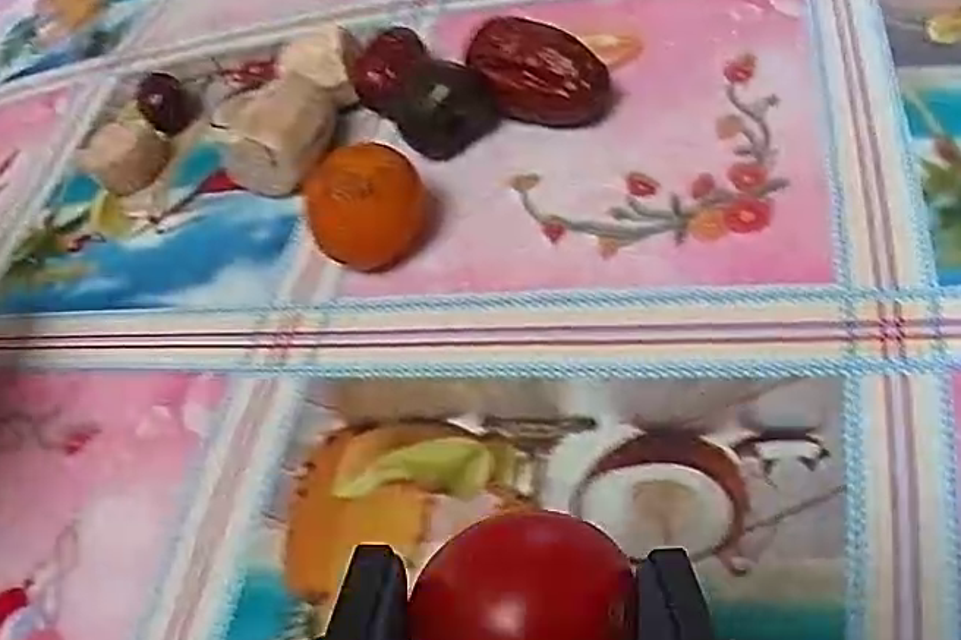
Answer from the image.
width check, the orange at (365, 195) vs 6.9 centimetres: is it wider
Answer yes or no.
No.
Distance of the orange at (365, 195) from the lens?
Approx. 21.8 centimetres.
